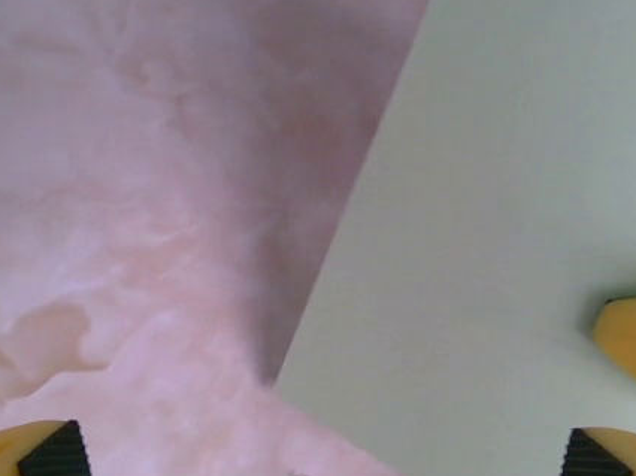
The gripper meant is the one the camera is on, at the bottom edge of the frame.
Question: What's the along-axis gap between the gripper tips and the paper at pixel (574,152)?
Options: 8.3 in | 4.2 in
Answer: 4.2 in

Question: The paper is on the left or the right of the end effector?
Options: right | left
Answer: right

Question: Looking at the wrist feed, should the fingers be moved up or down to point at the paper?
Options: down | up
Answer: up

